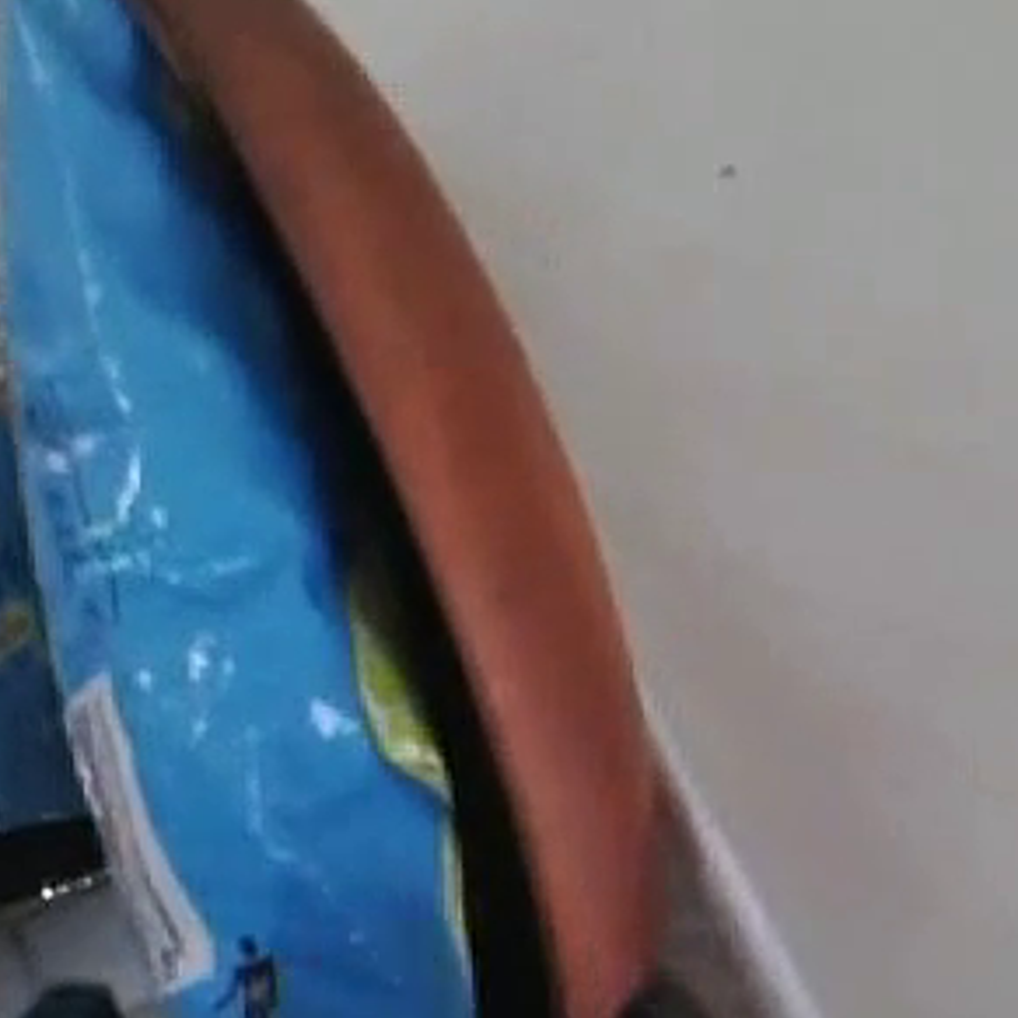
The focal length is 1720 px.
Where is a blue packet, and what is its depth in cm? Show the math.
Location: (264, 778)
Edge pixels: (68, 691), (386, 624)
Span in the image = √((386 − 68)² + (691 − 624)²) = 325 px
True span ≈ 2.7 cm
Depth = focal length × true span ÷ span in the image = 1720 × 2.7 ÷ 325 = 14.3 cm
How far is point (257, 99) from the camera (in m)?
0.141
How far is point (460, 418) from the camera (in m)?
0.137
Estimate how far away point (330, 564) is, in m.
0.140
